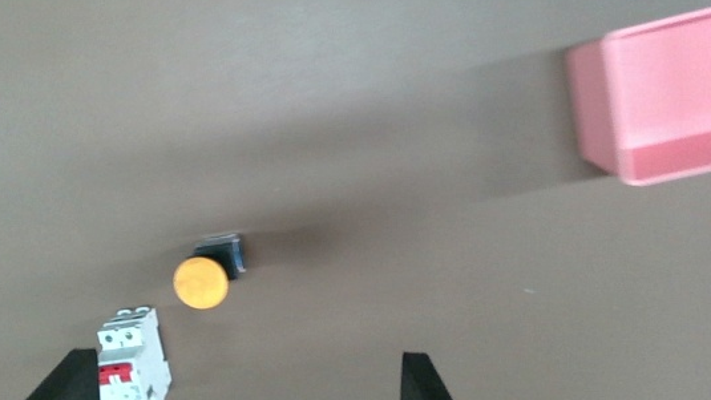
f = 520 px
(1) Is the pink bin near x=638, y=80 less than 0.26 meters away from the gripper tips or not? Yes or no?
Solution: no
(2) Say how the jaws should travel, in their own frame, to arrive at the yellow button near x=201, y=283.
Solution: left: 0.051 meters, down: 0.040 meters, forward: 0.204 meters
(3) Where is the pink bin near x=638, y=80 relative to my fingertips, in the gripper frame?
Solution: right: 0.296 meters, up: 0.110 meters, forward: 0.260 meters
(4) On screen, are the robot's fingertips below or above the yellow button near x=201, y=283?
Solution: below
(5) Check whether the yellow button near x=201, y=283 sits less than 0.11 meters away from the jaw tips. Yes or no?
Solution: no
